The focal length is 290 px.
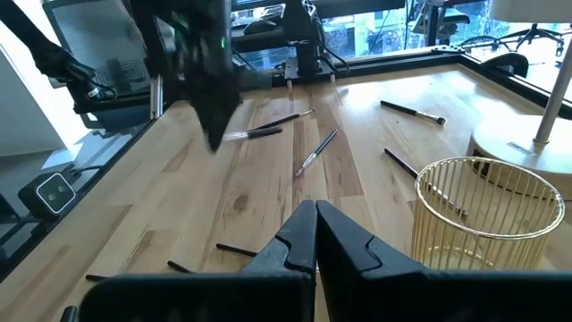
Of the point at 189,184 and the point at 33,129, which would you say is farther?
the point at 33,129

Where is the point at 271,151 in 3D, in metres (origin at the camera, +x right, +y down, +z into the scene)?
(-0.032, -0.017, 0.467)

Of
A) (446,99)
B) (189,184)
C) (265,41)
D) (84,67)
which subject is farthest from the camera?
(265,41)

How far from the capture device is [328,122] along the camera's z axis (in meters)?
0.52

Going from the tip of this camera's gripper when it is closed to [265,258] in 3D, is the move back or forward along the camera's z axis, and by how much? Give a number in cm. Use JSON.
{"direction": "back", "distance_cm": 4.5}

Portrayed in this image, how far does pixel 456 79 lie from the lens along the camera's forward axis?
0.62 m

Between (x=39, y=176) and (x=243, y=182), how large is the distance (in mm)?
266

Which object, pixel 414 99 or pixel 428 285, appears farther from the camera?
pixel 414 99

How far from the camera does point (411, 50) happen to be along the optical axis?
796 millimetres

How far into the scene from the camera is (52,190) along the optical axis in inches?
15.00

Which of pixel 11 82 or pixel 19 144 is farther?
pixel 19 144

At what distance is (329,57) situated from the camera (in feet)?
2.42

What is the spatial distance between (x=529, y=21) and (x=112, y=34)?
2223 millimetres

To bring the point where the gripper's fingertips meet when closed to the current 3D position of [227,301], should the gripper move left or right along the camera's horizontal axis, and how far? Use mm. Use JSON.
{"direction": "left", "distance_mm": 18}

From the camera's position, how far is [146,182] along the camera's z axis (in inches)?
17.19

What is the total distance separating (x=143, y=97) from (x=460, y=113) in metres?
0.75

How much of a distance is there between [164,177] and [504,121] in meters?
0.48

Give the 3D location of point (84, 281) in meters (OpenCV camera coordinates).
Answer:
(-0.211, 0.121, 0.293)

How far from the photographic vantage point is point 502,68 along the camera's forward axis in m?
0.59

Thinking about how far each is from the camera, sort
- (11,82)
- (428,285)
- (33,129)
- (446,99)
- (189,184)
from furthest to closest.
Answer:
(33,129)
(11,82)
(446,99)
(189,184)
(428,285)

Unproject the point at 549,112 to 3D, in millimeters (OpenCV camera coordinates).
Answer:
(280, -54, 312)

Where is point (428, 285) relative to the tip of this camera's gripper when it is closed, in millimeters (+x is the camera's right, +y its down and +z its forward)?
(7, -3, -72)

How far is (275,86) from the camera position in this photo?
74.4 cm

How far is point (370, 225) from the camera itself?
0.30 meters

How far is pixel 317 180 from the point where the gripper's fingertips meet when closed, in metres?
0.28

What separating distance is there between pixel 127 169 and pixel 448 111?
0.55m

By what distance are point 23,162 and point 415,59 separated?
3.59m
